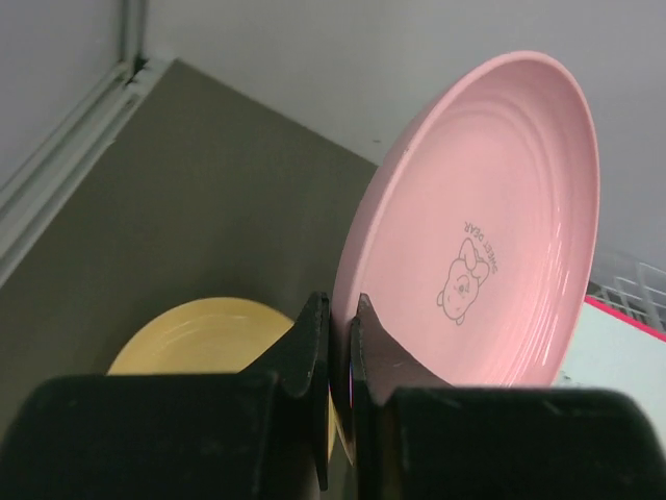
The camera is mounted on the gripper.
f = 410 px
Operator: Give me the range from the camera to the spot at [370, 260]. (in cm) No need to be exact.
Robot: Roughly 15 centimeters.
Operator: How big is the depth gap between the spot at [606, 184] and the spot at [534, 339] (cm)? No need to be exact.
Robot: Close to 34 centimeters.
Operator: Pick the farther one: the spot at [625, 244] or the spot at [37, 57].
Robot: That would be the spot at [625, 244].
Operator: How far does the spot at [24, 225] lie from the point of view of this shot (cm)? No need to be exact.
Robot: Around 37 centimeters.
Operator: At what distance from the camera does the spot at [227, 280] appear (cm)? No need to be exact.
Robot: 42 centimeters, roughly.
